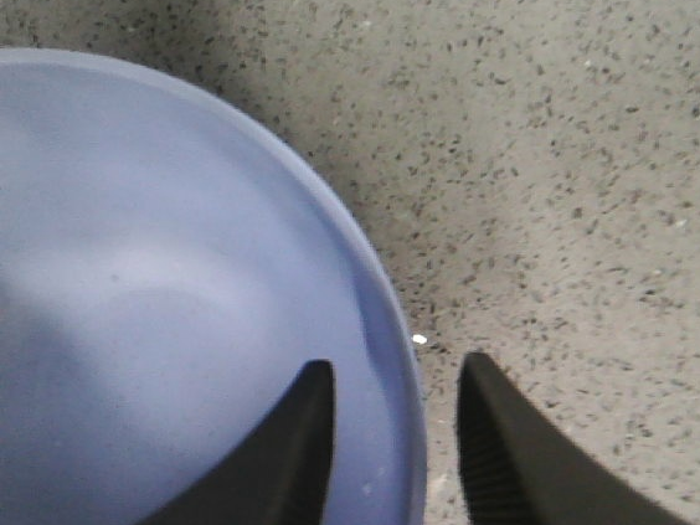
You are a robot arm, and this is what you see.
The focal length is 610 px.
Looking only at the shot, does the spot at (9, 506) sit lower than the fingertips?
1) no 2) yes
2)
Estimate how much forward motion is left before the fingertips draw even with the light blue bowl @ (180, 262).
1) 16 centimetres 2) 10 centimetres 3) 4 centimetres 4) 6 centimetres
4)
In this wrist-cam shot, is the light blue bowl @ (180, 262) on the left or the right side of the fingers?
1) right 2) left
2)
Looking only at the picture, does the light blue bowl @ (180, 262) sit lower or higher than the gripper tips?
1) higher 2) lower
1)
